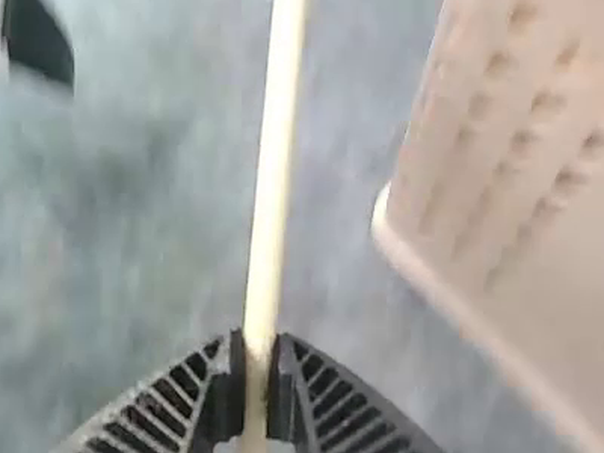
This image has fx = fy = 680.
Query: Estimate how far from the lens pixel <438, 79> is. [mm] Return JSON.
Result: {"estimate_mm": 203}
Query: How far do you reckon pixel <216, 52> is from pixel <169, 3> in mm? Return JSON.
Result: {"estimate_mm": 37}
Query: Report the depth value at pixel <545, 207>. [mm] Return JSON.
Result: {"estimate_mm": 194}
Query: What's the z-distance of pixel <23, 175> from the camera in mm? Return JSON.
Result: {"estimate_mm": 282}
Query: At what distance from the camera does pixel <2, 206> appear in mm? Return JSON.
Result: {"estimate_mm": 275}
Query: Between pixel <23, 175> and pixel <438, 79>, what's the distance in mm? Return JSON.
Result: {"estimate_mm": 176}
